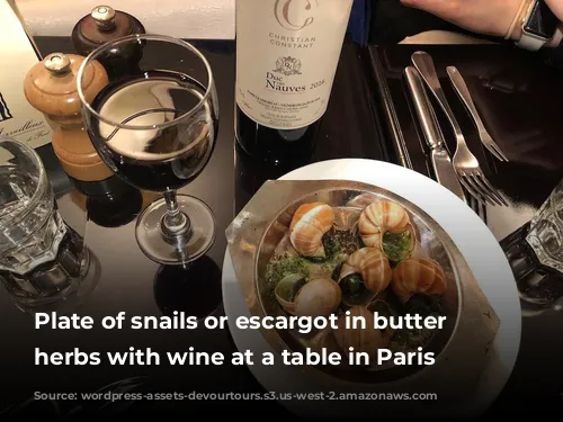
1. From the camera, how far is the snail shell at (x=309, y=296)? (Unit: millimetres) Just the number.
600
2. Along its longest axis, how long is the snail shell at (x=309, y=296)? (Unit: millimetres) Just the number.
47
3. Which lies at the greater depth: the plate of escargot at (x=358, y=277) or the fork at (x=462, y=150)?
fork
